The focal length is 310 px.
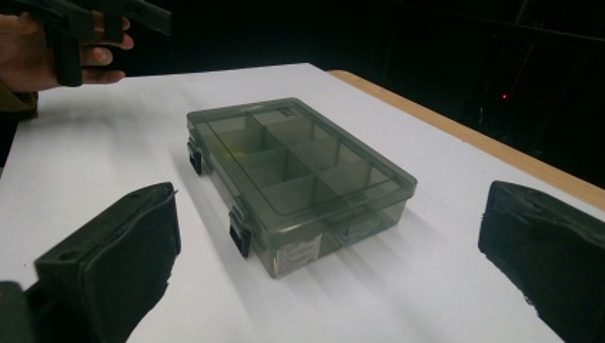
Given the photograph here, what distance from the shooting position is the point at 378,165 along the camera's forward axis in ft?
0.90

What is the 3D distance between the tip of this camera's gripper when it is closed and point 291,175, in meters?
0.18

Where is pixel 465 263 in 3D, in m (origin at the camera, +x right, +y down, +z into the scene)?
(0.128, 0.072, 0.242)

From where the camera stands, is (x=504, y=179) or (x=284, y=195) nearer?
(x=284, y=195)

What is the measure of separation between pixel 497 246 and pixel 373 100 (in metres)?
0.47

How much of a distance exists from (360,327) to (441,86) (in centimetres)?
162.5

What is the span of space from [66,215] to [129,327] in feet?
0.79

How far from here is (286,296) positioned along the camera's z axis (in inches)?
8.08

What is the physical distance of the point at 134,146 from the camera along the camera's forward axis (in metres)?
0.35

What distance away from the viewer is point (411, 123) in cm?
45.8

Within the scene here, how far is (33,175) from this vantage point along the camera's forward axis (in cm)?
28.8

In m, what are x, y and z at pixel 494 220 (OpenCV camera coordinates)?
(0.050, 0.013, 0.081)

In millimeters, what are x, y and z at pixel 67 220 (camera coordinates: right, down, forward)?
(-186, 39, 244)

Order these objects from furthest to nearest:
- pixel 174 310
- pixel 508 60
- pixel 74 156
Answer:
pixel 508 60
pixel 74 156
pixel 174 310

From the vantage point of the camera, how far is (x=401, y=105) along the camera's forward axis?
576 mm

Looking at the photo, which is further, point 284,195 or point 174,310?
point 284,195

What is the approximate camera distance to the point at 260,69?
0.63 m

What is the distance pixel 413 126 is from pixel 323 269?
301 millimetres

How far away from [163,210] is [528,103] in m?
2.05

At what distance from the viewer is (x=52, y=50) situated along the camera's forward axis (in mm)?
327

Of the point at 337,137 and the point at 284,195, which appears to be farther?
the point at 337,137

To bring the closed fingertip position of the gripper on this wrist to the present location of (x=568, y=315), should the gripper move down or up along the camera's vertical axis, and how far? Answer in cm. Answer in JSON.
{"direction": "down", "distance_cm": 2.3}

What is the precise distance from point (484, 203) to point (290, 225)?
221 millimetres

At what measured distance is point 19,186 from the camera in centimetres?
27.3

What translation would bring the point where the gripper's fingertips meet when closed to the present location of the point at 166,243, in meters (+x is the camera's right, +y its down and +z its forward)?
(-0.044, 0.012, -0.033)

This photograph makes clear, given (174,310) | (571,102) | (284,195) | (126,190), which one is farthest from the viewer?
(571,102)

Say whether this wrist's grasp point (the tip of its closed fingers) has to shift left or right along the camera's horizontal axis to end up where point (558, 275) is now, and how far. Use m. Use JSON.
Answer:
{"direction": "right", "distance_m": 0.045}
